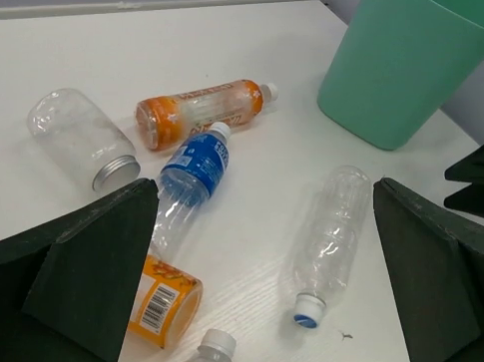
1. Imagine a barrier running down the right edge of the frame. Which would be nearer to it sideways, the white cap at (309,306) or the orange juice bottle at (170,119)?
The white cap.
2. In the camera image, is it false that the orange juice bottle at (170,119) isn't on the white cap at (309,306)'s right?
No.
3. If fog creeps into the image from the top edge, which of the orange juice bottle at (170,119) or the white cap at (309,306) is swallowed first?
The orange juice bottle.
